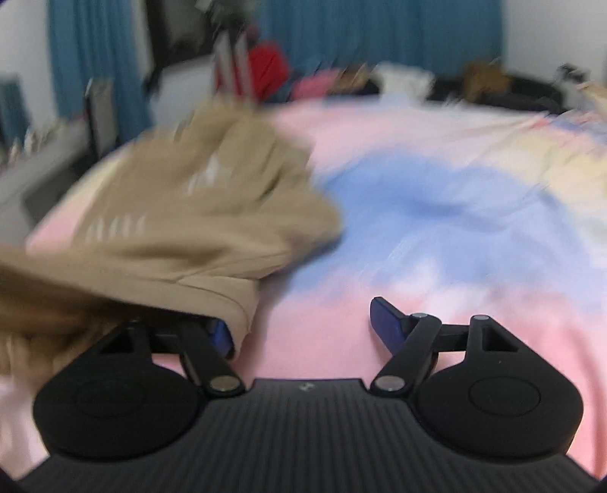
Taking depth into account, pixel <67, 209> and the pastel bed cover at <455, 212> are 25.0 in apart.
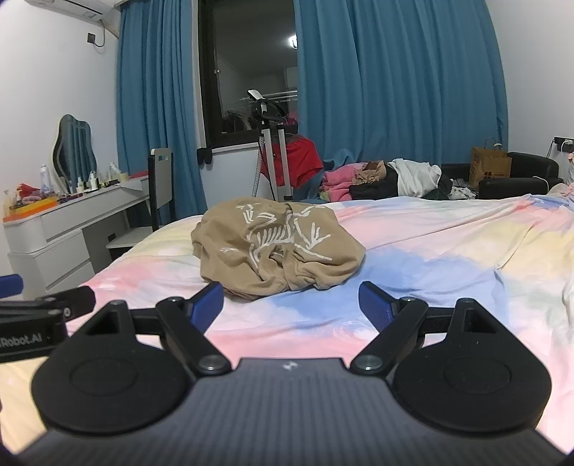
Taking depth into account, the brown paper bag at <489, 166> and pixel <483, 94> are 24.3 in apart.
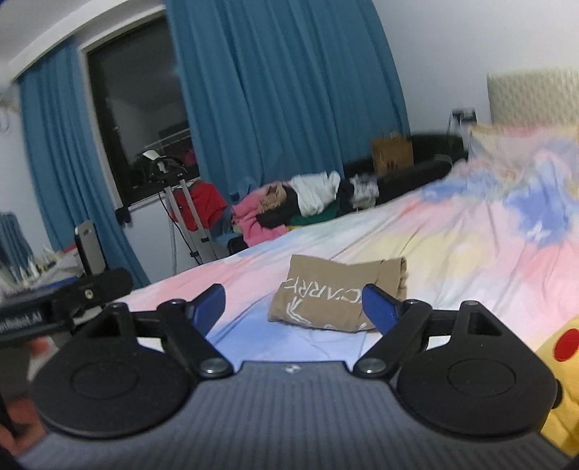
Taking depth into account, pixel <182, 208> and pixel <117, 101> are 46.4 in apart.
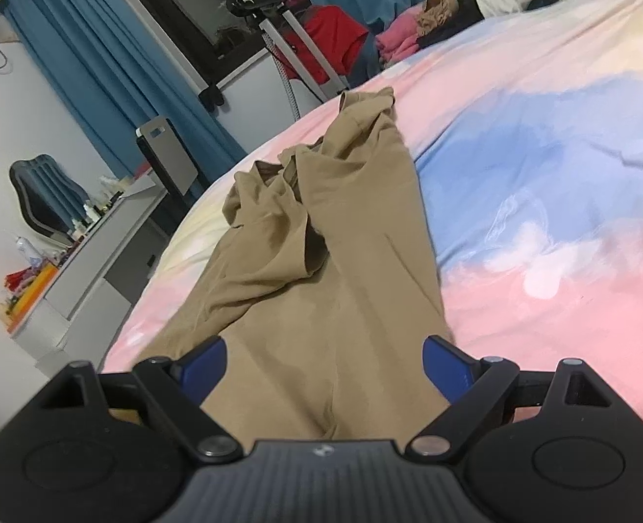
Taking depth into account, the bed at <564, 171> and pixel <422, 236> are 5.0 in apart.
